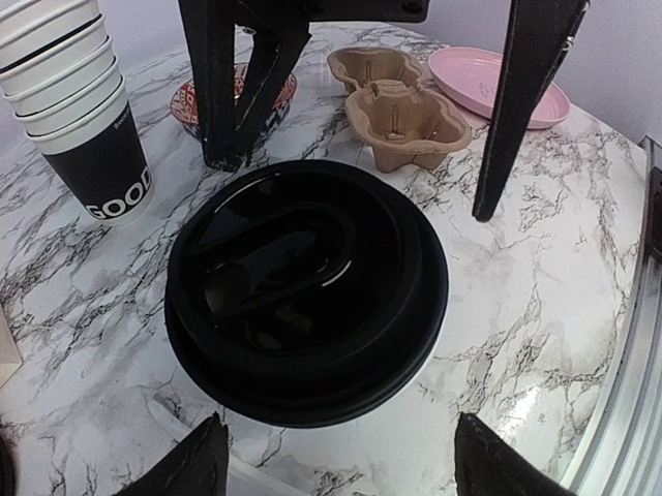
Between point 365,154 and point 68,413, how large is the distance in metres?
0.321

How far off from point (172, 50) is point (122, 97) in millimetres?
403

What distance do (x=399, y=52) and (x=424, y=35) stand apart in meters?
0.291

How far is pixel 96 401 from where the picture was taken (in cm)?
17.8

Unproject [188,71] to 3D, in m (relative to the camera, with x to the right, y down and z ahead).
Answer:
(-0.217, -0.267, 0.430)

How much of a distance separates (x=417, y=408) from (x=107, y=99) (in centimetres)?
27.9

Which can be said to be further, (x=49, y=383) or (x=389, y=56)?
(x=389, y=56)

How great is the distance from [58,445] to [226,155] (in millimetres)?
224

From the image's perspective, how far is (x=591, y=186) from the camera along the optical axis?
12.14 inches

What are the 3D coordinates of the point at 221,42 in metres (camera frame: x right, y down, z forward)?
(-0.035, -0.064, 0.088)

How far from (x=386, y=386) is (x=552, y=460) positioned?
175 mm

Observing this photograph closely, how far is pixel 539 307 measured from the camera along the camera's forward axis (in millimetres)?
226

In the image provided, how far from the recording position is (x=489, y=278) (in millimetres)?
239

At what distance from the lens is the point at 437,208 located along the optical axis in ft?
0.909

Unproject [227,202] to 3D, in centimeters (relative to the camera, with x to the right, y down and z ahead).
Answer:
(-3.7, -1.8, 11.3)

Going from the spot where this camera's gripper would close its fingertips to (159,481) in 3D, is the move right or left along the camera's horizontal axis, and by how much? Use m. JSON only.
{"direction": "left", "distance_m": 0.039}

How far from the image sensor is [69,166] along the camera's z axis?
19.2 centimetres

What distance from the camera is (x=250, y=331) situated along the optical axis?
0.082 m

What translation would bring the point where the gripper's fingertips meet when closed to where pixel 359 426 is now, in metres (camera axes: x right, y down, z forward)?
(0.011, 0.044, 0.088)

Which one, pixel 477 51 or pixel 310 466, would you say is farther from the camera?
pixel 477 51

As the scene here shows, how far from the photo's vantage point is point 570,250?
256 millimetres

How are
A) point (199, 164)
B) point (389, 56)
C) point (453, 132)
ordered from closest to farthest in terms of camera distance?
1. point (453, 132)
2. point (199, 164)
3. point (389, 56)

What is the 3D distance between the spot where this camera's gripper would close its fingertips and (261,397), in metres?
0.029

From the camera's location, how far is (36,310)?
0.211 meters

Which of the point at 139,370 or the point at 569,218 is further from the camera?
the point at 569,218

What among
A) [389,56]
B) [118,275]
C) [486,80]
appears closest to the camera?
[118,275]

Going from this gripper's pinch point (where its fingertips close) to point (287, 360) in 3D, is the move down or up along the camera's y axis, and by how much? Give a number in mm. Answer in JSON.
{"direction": "up", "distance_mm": 30}
